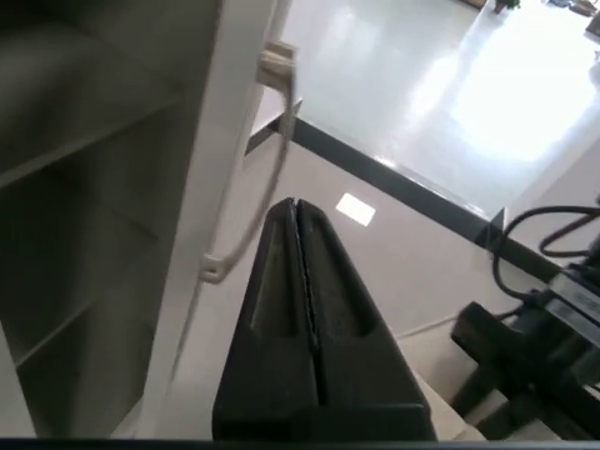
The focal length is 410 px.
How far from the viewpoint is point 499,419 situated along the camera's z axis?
0.27 m

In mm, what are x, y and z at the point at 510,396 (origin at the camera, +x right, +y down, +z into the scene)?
(140, 115, 283)

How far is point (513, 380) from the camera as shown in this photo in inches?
11.26

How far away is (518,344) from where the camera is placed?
28.5cm

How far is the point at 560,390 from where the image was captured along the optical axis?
27.3 cm

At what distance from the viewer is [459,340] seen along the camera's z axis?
317 millimetres

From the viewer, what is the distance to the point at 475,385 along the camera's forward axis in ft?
0.93

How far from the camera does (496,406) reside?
0.963 ft

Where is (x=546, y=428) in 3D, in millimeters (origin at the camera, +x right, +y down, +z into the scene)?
(165, 136, 286)

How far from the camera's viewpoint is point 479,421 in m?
0.28

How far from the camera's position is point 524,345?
0.28 meters
